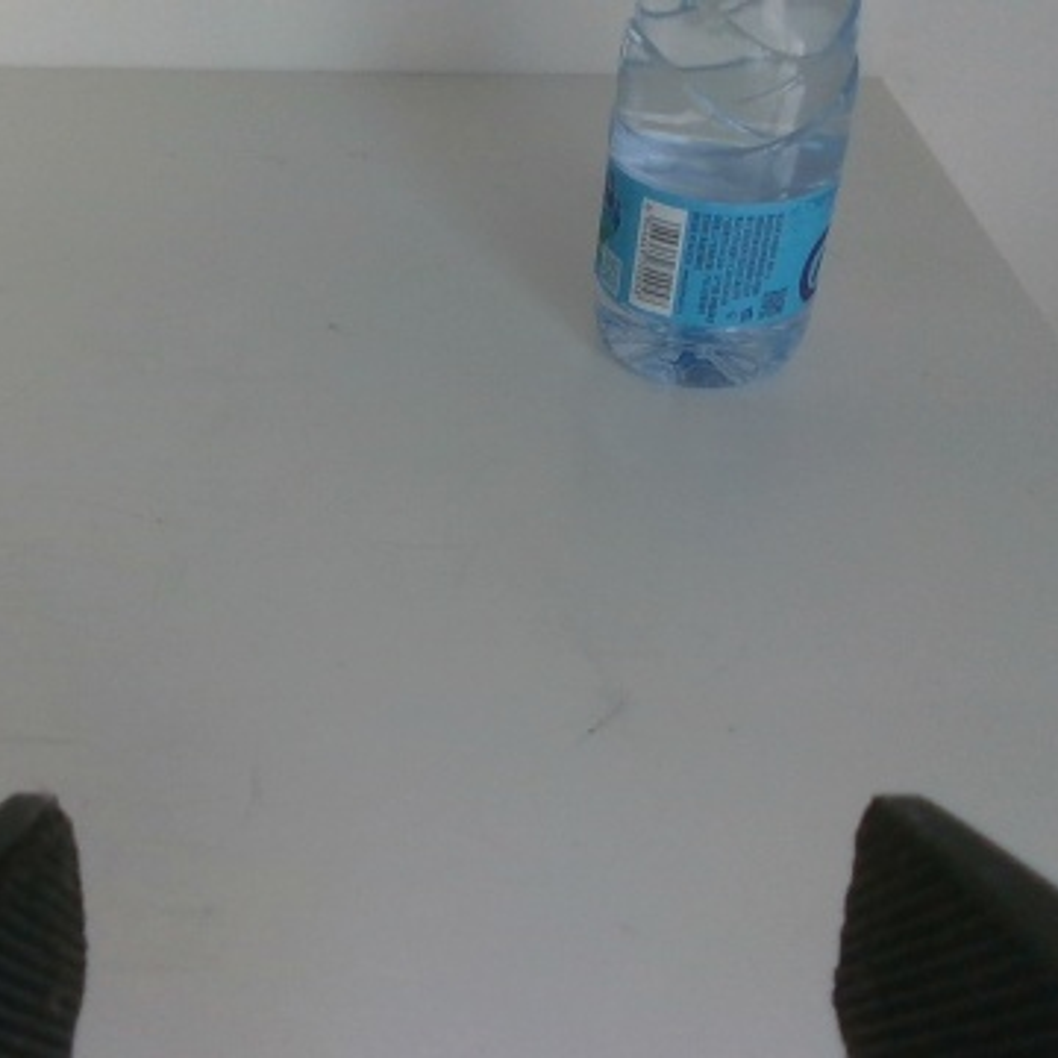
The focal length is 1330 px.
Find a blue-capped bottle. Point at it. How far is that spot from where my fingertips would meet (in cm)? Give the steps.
Where the fingertips would meet: pixel (472, 880), depth ~ 11.9 cm
Blue-capped bottle: pixel (736, 83), depth ~ 34.2 cm
Ahead = object depth - fingertip depth = 34.2 - 11.9 = 22.3 cm
Right of the fingertips ~ 8.0 cm
Down from the fingertips ~ -14.5 cm
Straight-line distance = sqrt(ahead**2 + right**2 + down**2) = sqrt(22.3**2 + 8.0**2 + (-14.5)**2) = 27.8 cm
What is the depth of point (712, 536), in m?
0.346
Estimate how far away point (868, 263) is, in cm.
46.2
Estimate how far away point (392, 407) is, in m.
0.391
